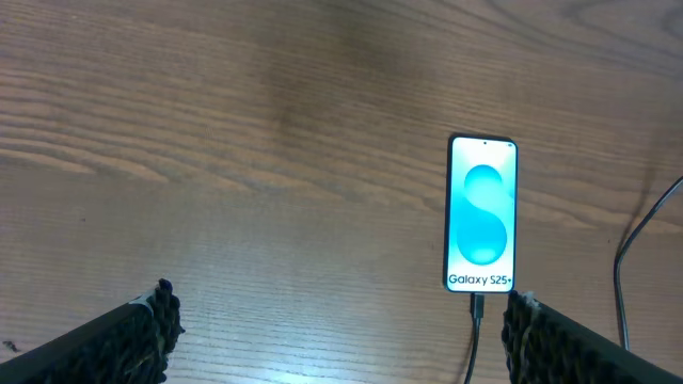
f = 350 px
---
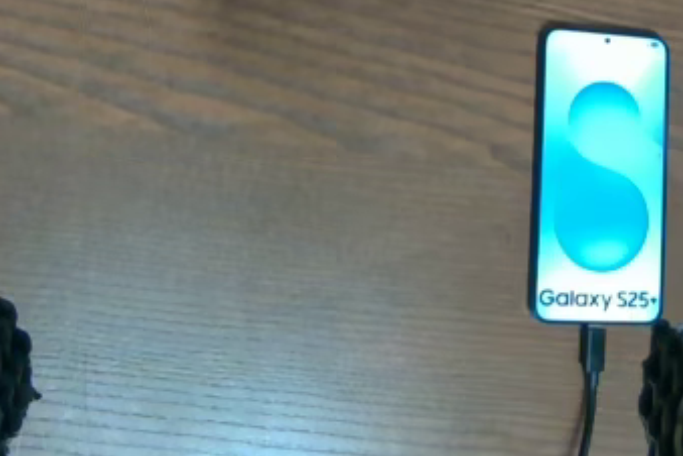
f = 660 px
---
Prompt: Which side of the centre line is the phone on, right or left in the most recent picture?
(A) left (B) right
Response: (B) right

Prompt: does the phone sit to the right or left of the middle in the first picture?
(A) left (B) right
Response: (B) right

